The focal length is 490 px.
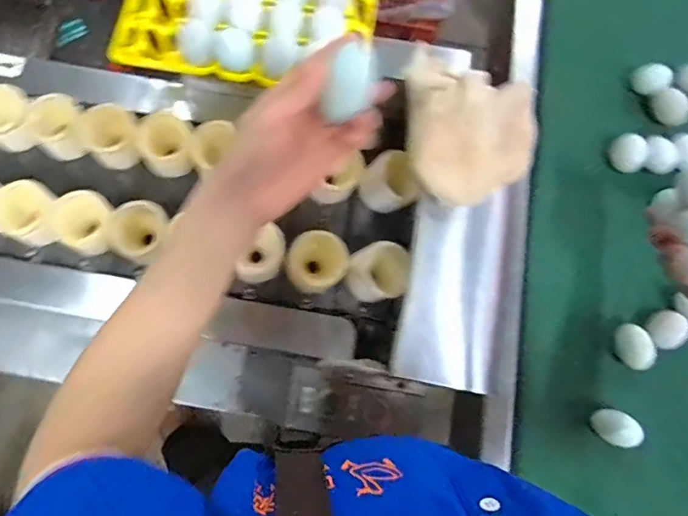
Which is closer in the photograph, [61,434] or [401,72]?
[61,434]

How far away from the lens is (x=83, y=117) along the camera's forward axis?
0.537 meters

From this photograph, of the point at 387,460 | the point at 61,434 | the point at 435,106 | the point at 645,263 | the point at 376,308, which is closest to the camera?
the point at 387,460

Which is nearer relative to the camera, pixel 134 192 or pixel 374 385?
pixel 374 385

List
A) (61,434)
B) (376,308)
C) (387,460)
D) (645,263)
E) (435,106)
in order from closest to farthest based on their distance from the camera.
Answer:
(387,460) → (61,434) → (435,106) → (376,308) → (645,263)

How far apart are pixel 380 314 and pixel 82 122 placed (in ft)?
1.334

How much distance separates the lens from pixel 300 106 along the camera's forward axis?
34.5 cm

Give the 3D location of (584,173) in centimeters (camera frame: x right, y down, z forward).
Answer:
(34.8, -12.3, 74.6)

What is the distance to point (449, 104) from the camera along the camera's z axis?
50.2 cm

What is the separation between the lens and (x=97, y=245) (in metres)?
0.510

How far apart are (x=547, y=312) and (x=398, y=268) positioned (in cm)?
29.5

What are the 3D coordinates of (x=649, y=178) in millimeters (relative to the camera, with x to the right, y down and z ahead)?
(454, -119, 774)

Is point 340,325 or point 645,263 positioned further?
point 645,263

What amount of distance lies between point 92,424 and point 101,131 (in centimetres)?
35.8

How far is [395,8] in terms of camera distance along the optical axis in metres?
0.738

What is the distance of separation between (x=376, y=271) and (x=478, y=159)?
6.04 inches

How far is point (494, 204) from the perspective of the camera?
526mm

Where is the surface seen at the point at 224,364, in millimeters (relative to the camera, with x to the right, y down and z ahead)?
(-196, 174, 786)

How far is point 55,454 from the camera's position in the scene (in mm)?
313

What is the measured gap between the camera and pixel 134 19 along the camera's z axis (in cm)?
55.6

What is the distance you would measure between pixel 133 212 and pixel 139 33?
22.1cm

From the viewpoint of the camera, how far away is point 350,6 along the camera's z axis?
59.6 cm

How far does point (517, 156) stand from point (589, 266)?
0.921 ft
